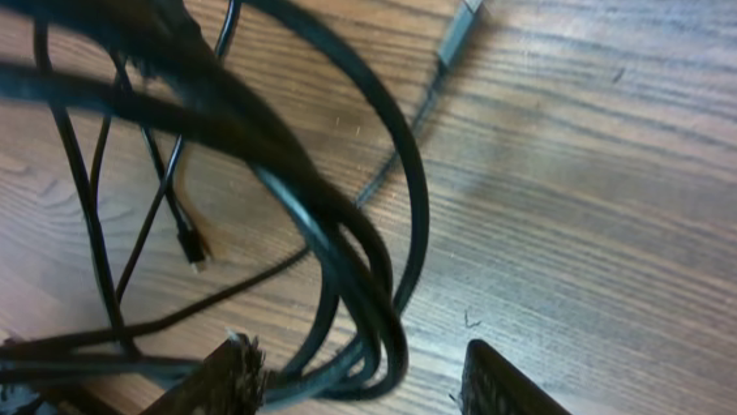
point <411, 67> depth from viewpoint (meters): 0.201
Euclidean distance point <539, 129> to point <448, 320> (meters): 0.106
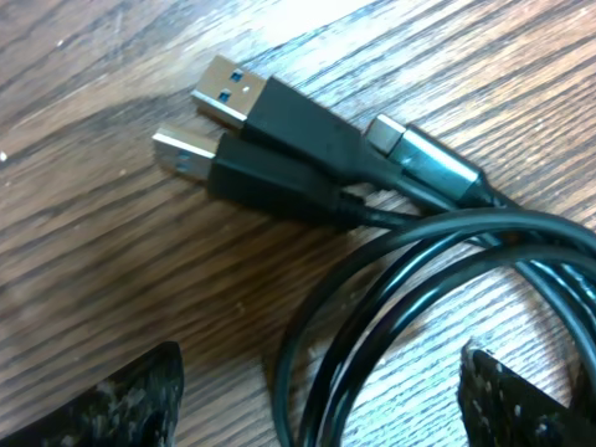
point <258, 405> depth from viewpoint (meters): 0.110
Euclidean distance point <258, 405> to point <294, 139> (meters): 0.072
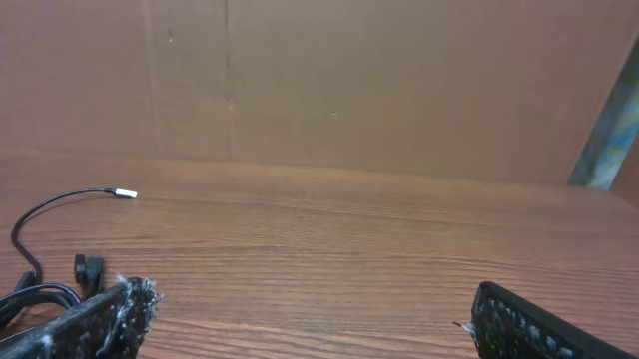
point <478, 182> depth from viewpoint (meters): 0.620
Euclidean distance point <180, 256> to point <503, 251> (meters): 0.410
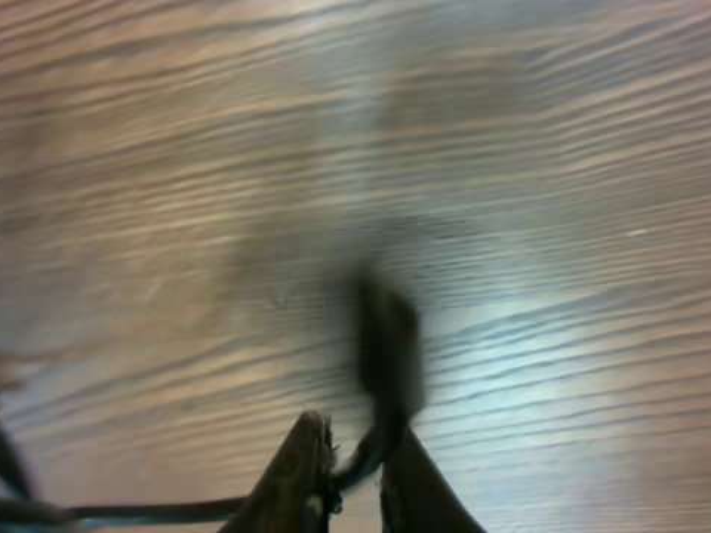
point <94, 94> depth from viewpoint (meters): 0.181
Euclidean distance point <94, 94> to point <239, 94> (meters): 0.057
